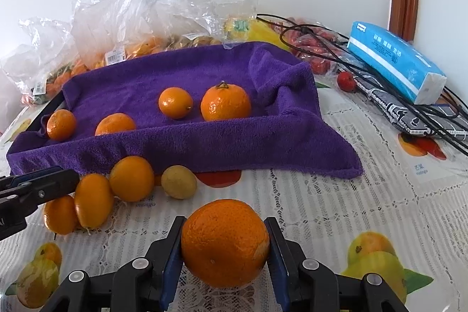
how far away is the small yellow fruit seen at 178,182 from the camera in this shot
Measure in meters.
Around 0.148 m.
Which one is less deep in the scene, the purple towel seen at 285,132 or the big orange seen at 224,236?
The big orange.
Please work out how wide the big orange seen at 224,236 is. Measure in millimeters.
My estimate is 39 mm.
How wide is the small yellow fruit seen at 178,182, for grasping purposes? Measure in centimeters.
That'd be about 2.5 cm.
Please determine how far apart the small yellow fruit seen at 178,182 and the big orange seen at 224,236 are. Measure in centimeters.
Approximately 7.1 cm.
